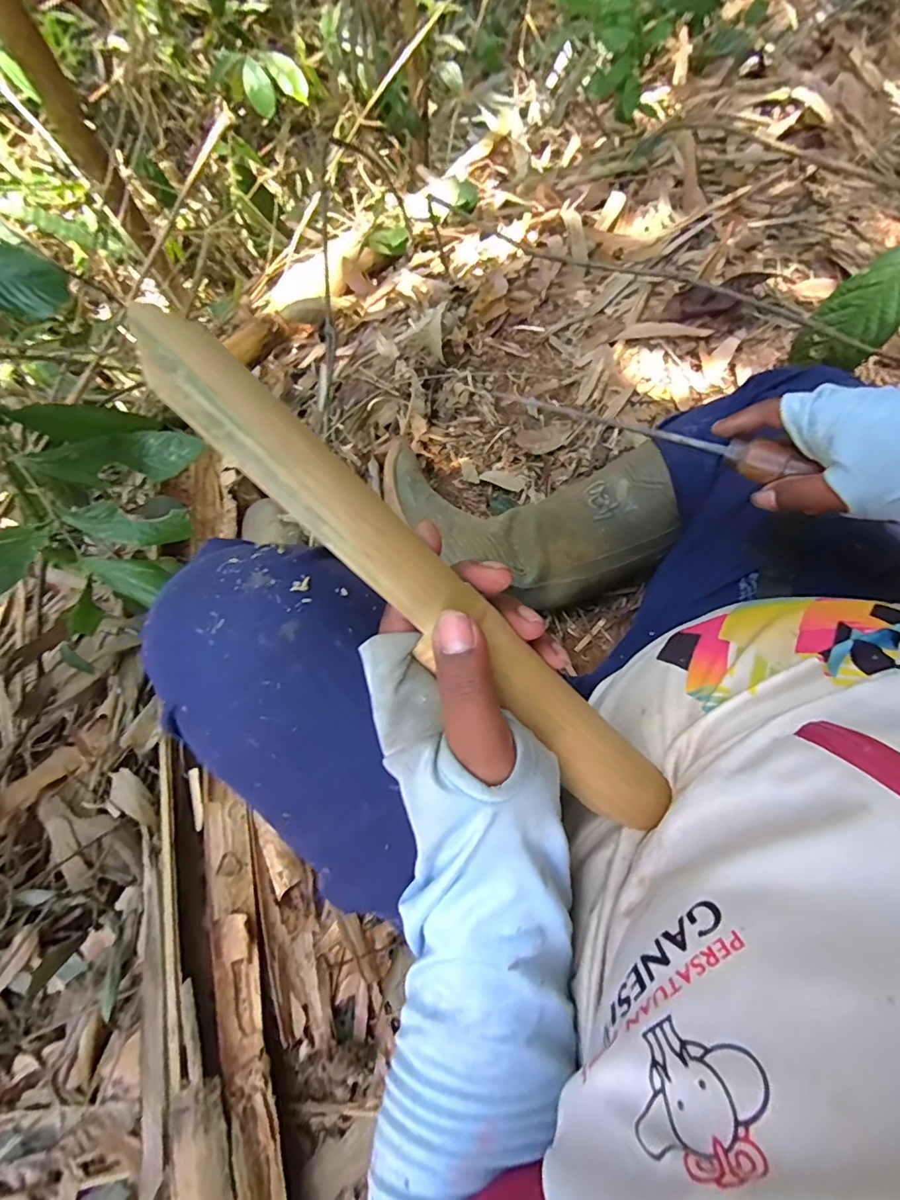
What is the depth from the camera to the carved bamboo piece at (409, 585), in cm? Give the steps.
Edges: (126, 310), (658, 824)
Physical size across the line of sight: about 31.1 cm
Apparent size = sqrt((658 - 126)^2 + (824 - 310)^2) = 740 px
Focal length: about 510 px
Distance from the camera = focal length * physical size / apparent size = 510 * 31.1 / 740 = 21.4 cm
